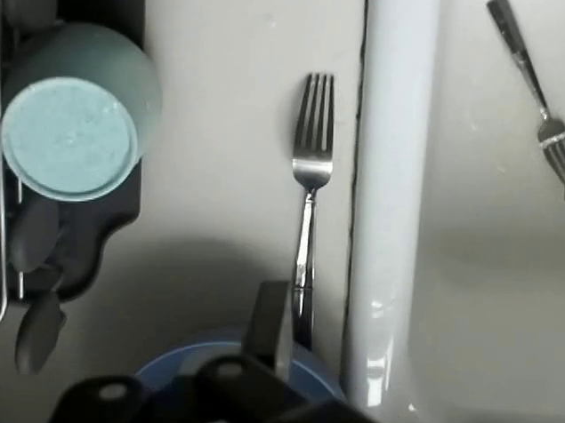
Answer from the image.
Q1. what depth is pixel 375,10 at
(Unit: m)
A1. 0.403

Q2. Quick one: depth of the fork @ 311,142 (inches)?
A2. 16.7

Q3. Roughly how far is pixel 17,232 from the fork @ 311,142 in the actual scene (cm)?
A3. 18.4

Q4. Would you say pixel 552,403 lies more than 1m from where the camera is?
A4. Nope.

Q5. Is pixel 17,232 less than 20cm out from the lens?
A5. Nope.

